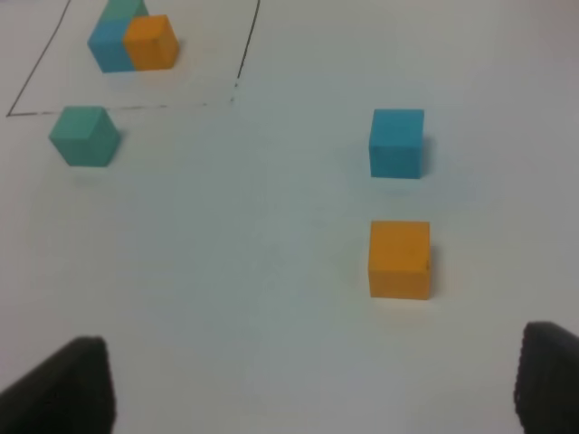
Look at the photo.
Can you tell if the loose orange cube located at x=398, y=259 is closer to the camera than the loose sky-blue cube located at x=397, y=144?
Yes.
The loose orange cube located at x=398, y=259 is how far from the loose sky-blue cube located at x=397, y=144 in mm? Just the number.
99
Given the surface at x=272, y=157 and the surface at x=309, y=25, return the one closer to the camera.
surface at x=272, y=157
